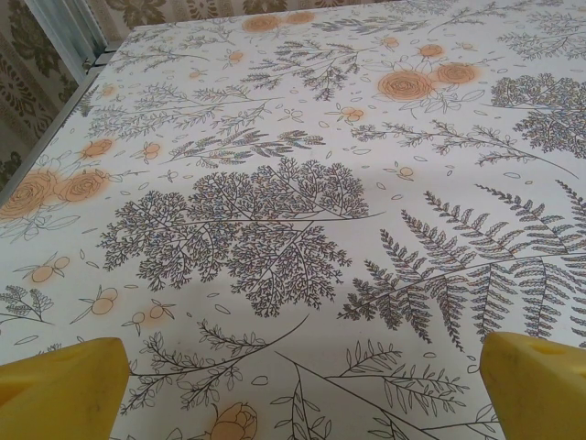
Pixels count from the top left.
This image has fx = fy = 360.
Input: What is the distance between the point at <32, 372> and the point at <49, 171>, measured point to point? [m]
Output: approximately 0.230 m
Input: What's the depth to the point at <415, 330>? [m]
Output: approximately 0.156 m
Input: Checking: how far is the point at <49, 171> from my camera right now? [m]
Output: approximately 0.255 m
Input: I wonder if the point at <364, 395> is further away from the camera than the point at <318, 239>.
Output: no
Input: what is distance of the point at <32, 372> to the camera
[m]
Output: approximately 0.072 m
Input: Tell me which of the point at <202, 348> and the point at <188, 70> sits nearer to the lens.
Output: the point at <202, 348>
